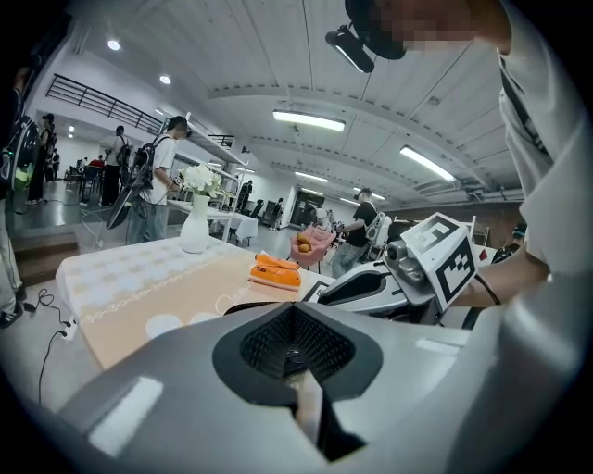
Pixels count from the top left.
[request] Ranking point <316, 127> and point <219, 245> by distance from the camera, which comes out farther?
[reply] Point <316, 127> is further.
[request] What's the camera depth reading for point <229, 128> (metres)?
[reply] About 2.80 m from the camera.
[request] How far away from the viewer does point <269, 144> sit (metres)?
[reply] Close to 3.62 m.
